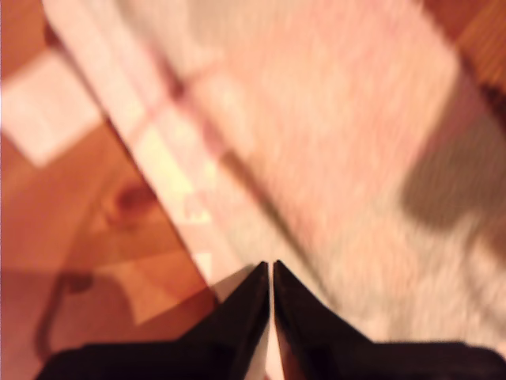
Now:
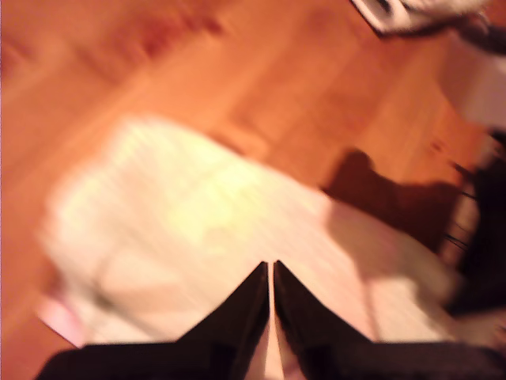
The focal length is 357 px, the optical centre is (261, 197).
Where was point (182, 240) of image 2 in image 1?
[298, 36]
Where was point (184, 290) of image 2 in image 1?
[297, 97]
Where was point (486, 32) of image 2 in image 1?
moved
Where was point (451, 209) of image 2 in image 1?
out of view
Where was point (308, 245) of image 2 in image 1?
[442, 71]
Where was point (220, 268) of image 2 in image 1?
[339, 80]
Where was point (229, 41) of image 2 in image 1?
out of view
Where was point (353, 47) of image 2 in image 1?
out of view
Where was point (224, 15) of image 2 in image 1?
out of view
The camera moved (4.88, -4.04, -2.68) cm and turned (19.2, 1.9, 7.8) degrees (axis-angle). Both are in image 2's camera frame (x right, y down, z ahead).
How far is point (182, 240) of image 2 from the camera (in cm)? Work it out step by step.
In image 1: (298, 36)
Lens distortion: small
Without the rotation = (298, 36) rotated by (-19.2, -1.9, -7.8) degrees = (271, 163)
Disparity in x = 271 − 182 = 89 px
Pixels from centre = 271 − 261 = 10 px
Depth = (focal length × move right − pixels from centre × move ahead) / disparity = (357 × 4.88 − 10 × (-2.68)) / 89 = (1742.16 − (-26.8)) / 89 = 1768.96 / 89 = 19.9 cm
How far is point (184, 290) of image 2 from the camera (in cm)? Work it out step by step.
In image 1: (297, 97)
Lens distortion: small
Without the rotation = (297, 97) rotated by (-19.2, -1.9, -7.8) degrees = (279, 216)
Disparity in x = 279 − 184 = 95 px
Pixels from centre = 279 − 261 = 18 px
Depth = (focal length × move right − pixels from centre × move ahead) / disparity = (357 × 4.88 − 18 × (-2.68)) / 95 = (1742.16 − (-48.24)) / 95 = 1790.4 / 95 = 18.8 cm
